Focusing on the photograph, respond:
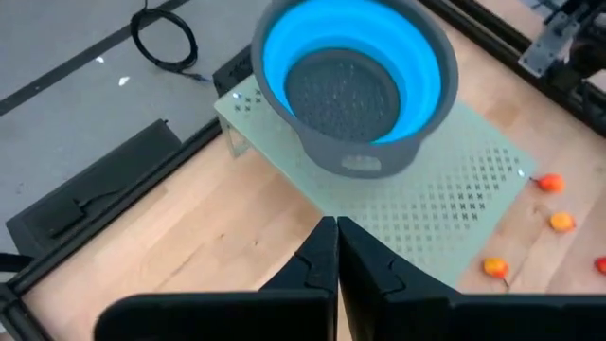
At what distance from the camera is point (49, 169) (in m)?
1.256

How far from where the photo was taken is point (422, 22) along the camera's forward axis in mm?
320

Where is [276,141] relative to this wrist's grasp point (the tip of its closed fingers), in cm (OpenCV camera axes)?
(-4.2, -5.5, 22.8)

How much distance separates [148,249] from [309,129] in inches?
12.69

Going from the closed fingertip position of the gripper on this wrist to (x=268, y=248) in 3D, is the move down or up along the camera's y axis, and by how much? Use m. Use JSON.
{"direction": "down", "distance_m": 0.090}

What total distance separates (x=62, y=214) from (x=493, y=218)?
91.8cm

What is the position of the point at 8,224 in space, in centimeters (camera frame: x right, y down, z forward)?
(-72.4, 12.2, 73.9)

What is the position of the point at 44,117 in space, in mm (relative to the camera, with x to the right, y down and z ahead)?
(-1145, -246, 1328)

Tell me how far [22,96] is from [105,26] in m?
0.497

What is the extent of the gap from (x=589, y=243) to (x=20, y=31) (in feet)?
7.285

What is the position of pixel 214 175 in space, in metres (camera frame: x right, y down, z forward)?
(-0.141, 0.003, 0.475)

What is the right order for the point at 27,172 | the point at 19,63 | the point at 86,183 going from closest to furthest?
the point at 86,183 → the point at 27,172 → the point at 19,63

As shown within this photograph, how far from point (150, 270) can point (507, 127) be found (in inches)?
25.11

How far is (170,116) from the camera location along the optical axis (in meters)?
1.383

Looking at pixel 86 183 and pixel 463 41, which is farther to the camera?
pixel 86 183

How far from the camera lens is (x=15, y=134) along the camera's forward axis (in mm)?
1290

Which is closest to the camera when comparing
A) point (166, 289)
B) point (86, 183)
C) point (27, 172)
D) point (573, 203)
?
point (166, 289)

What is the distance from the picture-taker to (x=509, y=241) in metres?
0.484

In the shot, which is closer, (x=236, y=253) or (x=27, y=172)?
(x=236, y=253)

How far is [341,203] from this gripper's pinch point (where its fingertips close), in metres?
0.213

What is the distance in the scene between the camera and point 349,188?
327 millimetres

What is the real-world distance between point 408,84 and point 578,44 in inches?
16.11

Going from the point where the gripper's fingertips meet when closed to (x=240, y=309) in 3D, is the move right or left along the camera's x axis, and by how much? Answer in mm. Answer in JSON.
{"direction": "left", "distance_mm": 18}

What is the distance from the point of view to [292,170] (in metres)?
0.327

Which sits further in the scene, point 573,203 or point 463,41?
point 463,41

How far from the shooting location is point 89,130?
4.359 ft

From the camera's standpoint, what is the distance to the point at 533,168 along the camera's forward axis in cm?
35.4
